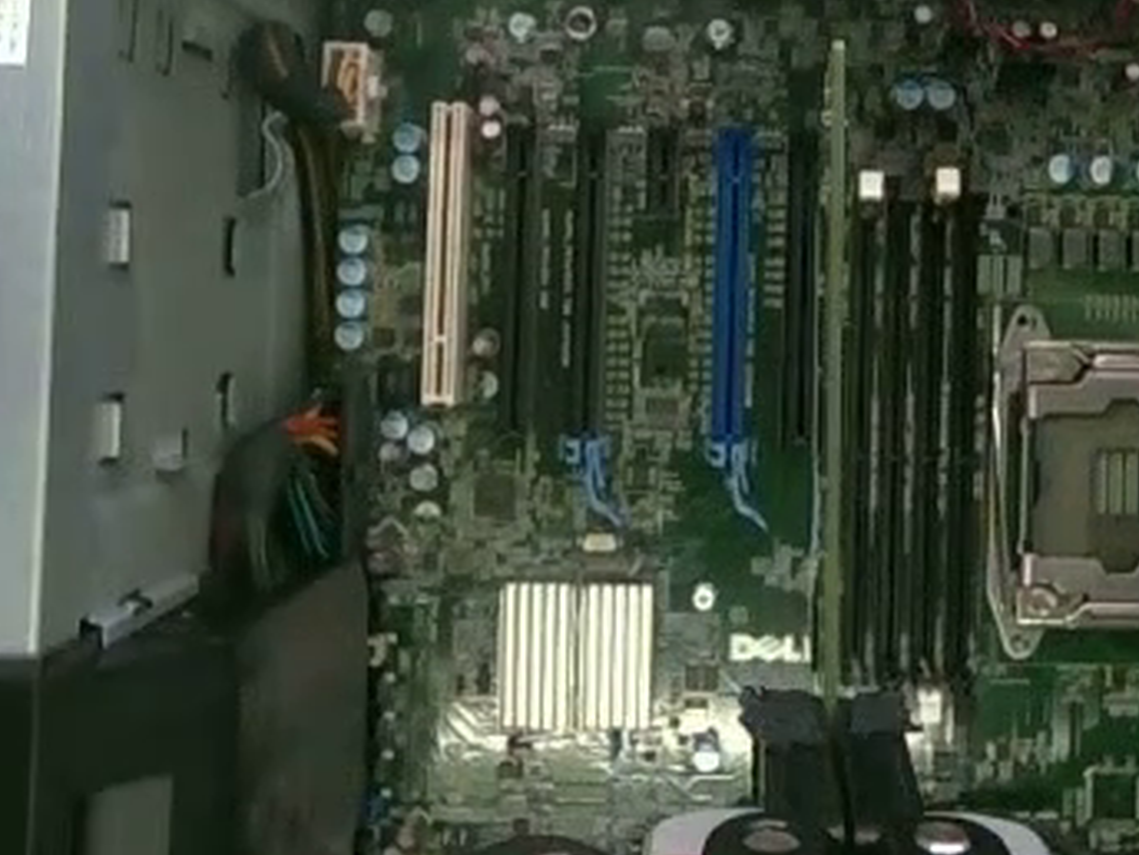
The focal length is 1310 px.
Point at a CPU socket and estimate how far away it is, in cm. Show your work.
Position in the image: (1120, 475)
Opposite edges: (1118, 628), (1128, 343)
Apparent size = √((1128 − 1118)² + (628 − 343)²) = 285 px
Actual size ≈ 8.3 cm
Distance = focal length × actual size ÷ apparent size = 1310 × 8.3 ÷ 285 = 38.2 cm
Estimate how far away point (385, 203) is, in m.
0.379
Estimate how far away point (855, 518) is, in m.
0.380
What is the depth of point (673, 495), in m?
0.381
